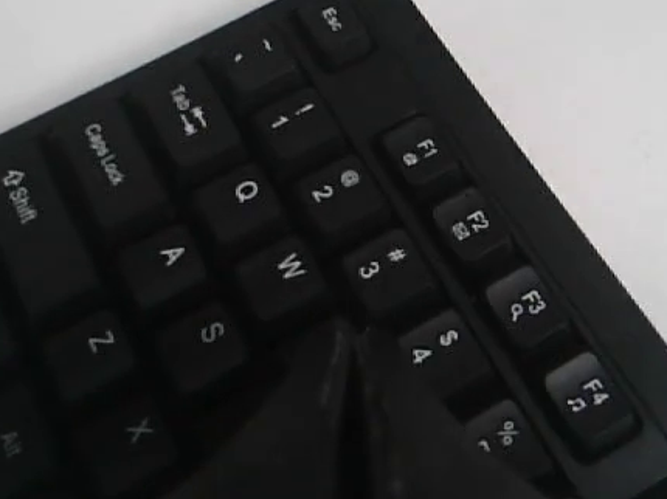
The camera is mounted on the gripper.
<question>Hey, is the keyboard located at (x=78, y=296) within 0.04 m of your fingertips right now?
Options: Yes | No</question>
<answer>No</answer>
